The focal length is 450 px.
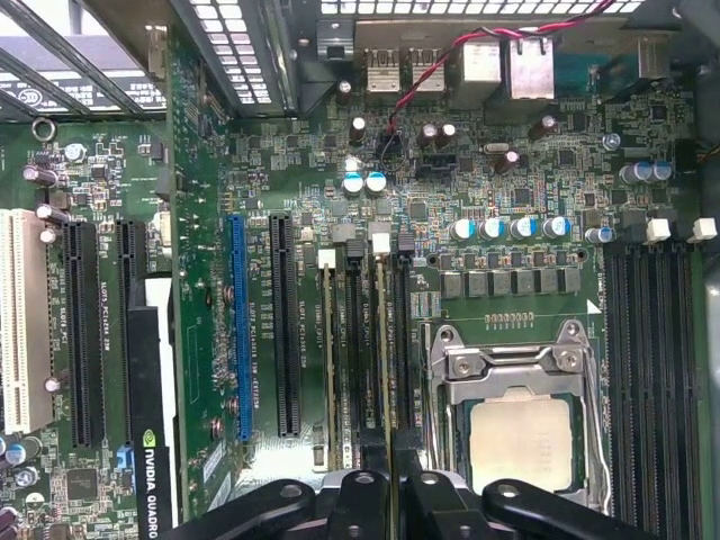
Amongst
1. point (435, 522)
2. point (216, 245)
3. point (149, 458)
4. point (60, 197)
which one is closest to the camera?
point (435, 522)

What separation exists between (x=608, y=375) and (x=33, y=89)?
25.8cm

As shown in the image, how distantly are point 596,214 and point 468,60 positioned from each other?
0.087 meters

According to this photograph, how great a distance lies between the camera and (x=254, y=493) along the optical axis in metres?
0.102

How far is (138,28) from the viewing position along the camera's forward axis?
0.117 meters

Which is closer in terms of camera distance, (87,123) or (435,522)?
(435,522)

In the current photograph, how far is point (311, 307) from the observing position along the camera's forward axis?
18.7cm

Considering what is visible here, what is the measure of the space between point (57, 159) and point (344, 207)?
4.73 inches

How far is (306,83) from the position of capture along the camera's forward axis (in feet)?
0.611

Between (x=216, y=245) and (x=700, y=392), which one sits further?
(x=700, y=392)

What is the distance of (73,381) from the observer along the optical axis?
175mm

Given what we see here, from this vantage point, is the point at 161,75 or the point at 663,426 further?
the point at 663,426

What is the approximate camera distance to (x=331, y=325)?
0.599ft

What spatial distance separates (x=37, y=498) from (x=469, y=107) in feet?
0.792

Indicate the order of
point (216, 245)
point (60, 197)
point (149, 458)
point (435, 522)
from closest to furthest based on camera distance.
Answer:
point (435, 522) → point (149, 458) → point (216, 245) → point (60, 197)

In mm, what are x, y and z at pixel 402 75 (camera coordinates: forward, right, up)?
(181, 18, 82)

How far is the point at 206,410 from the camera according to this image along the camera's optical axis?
0.438ft

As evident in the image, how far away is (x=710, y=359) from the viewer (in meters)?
0.197

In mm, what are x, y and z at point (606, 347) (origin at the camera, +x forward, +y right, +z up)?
(194, 109, -31)

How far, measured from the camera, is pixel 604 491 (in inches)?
7.49

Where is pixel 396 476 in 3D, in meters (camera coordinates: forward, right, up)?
(0.129, 0.011, -0.058)

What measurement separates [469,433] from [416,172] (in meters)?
0.112

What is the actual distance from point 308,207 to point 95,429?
0.411 feet
